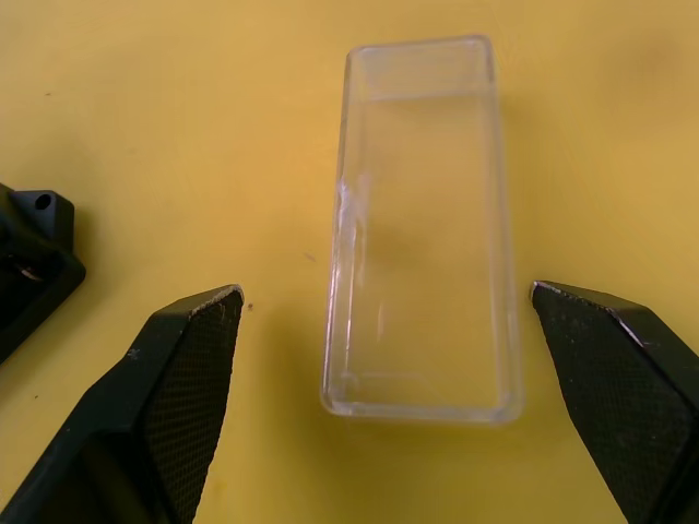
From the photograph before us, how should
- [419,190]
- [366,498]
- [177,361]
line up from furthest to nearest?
[419,190]
[366,498]
[177,361]

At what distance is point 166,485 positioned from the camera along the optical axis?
61 millimetres

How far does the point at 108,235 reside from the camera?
0.435ft

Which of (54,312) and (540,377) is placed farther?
(54,312)

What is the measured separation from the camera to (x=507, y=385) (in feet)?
0.30

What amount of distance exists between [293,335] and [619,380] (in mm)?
69

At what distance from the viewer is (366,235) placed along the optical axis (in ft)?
0.37

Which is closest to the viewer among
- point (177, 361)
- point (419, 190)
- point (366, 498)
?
point (177, 361)

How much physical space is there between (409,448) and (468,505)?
16 mm

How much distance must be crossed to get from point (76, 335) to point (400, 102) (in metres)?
0.12

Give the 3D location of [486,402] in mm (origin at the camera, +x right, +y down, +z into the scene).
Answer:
(30, 31, 90)

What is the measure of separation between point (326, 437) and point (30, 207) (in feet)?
0.36

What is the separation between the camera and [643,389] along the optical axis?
63 millimetres

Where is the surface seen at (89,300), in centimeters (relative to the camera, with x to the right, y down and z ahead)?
(-7.8, 1.3, 12.6)

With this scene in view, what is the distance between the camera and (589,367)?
3.02 inches

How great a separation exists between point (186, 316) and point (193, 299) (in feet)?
0.05

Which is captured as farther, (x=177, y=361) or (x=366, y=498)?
(x=366, y=498)

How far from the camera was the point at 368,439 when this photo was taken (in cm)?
9.2

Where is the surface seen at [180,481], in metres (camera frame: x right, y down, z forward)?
(-0.026, 0.035, 0.065)

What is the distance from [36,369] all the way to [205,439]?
0.08 metres

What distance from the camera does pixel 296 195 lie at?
12.2 cm

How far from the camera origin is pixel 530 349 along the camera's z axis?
0.10 meters

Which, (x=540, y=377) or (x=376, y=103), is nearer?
(x=540, y=377)
